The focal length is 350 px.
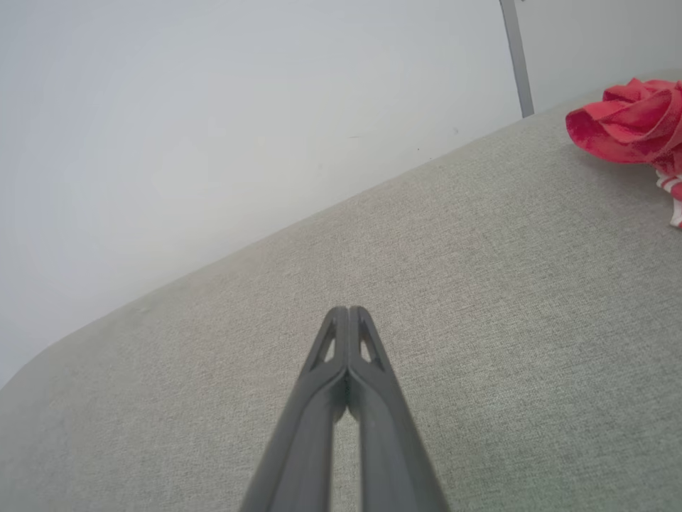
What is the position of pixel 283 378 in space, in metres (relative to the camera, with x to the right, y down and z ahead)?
(-0.039, 0.081, 0.229)

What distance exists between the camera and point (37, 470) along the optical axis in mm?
286

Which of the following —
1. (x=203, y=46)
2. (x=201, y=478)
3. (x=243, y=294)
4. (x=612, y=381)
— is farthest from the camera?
(x=203, y=46)

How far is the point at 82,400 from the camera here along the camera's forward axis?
33.7 centimetres

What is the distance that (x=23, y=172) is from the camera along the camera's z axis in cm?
60.1

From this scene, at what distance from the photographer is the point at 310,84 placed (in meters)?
0.537

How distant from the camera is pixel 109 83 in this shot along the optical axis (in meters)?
0.536

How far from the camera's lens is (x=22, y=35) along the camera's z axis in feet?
1.616

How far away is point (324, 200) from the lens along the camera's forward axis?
628 millimetres

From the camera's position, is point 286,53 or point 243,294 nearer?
point 243,294

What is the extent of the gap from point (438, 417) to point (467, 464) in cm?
2.4

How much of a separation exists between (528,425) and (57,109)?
72.6 centimetres

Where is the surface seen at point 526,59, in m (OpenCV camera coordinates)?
(0.286, -0.302, 0.555)

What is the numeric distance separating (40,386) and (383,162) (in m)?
0.580

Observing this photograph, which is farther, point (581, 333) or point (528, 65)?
point (528, 65)

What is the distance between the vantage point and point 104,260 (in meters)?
0.689

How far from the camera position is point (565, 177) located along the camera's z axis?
0.259m

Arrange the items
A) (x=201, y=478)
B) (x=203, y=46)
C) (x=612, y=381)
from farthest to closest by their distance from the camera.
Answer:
(x=203, y=46), (x=201, y=478), (x=612, y=381)

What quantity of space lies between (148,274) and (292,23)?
52.1cm

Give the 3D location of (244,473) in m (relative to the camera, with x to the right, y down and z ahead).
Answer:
(-0.055, 0.124, 0.190)

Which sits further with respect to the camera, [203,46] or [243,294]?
[203,46]

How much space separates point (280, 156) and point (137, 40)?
245mm

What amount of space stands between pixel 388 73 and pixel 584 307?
0.461 m
